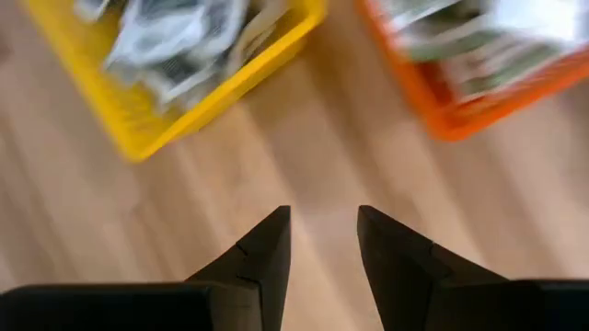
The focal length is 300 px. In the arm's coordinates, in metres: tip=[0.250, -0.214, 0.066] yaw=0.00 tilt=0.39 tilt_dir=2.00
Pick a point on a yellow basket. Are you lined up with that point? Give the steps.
Yellow basket: pixel (142, 130)
Spot straight below the gripper: (336, 193)
Offset right in the image ≈ -0.098 m
Offset up in the image ≈ 0.035 m
Image right, in the arm's axes = (cos(yaw), sin(yaw)) = (cos(0.00), sin(0.00)) = (1.000, 0.000)
Image up, in the arm's axes = (-sin(yaw), cos(yaw)) = (0.000, 1.000)
Move = offset right * image right + offset up * image up = -0.098 * (1.000, 0.000) + 0.035 * (0.000, 1.000) = (-0.098, 0.035) m
New position = tip + move = (0.250, -0.214) + (-0.098, 0.035) = (0.152, -0.179) m
Distance to move = sqrt((-0.098)^2 + 0.035^2) = 0.104 m
Lined up (within 0.02 m)? 0.104 >= 0.02, so no
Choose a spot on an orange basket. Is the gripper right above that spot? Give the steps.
Orange basket: pixel (455, 119)
Spot straight below the gripper: (336, 193)
Offset right in the image ≈ 0.052 m
Offset up in the image ≈ 0.038 m
Image right, in the arm's axes = (cos(yaw), sin(yaw)) = (cos(0.00), sin(0.00)) = (1.000, 0.000)
Image up, in the arm's axes = (-sin(yaw), cos(yaw)) = (0.000, 1.000)
Move = offset right * image right + offset up * image up = 0.052 * (1.000, 0.000) + 0.038 * (0.000, 1.000) = (0.052, 0.038) m
New position = tip + move = (0.250, -0.214) + (0.052, 0.038) = (0.302, -0.176) m
Distance to move = sqrt(0.052^2 + 0.038^2) = 0.064 m
Lined up (within 0.02 m)? 0.064 >= 0.02, so no
